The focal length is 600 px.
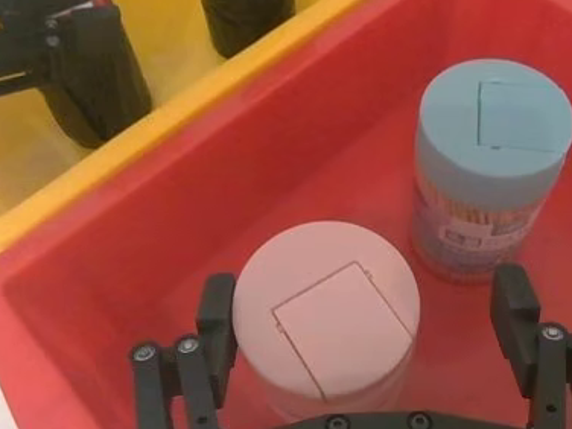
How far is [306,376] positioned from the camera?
0.479ft

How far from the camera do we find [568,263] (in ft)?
0.772

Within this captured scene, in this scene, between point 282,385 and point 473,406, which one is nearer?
point 282,385

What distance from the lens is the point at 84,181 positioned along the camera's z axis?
19.9 cm

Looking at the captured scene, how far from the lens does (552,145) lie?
0.167 metres

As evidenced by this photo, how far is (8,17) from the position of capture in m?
0.223

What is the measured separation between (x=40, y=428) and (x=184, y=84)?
0.202m

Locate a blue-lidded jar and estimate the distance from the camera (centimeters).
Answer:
[490, 137], 17.3 centimeters

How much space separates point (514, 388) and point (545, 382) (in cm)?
8.8

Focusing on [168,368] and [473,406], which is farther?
[473,406]

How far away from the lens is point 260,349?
0.159 meters

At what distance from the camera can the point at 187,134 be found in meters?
0.208

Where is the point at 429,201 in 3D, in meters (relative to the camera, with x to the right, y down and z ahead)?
(0.049, -0.004, 0.199)

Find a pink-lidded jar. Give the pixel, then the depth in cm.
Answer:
[327, 311], 15.1 cm

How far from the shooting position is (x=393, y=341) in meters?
0.146

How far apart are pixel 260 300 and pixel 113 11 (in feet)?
0.480

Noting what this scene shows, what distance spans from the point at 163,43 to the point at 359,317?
240 millimetres

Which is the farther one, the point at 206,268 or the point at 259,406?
the point at 206,268

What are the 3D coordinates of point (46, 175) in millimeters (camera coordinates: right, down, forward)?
(-115, -19, 299)
